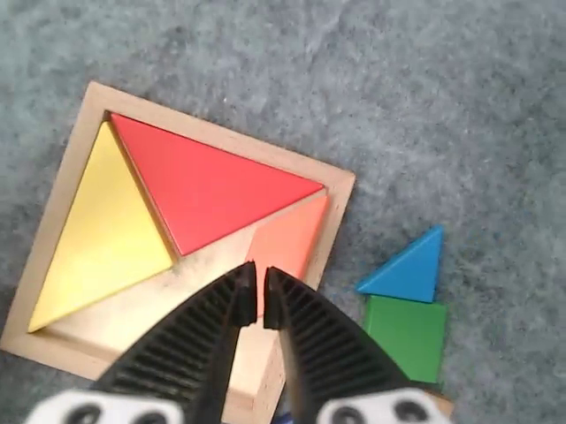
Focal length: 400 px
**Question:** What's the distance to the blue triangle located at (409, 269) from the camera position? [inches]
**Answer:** 7.0 inches

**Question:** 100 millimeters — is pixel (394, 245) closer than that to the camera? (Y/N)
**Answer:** N

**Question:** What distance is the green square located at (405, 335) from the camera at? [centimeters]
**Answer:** 18.0 centimeters

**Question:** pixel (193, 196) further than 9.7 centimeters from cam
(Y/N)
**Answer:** Y

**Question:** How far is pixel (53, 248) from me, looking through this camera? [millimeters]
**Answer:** 175 millimeters

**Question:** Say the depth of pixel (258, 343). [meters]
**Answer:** 0.181 meters

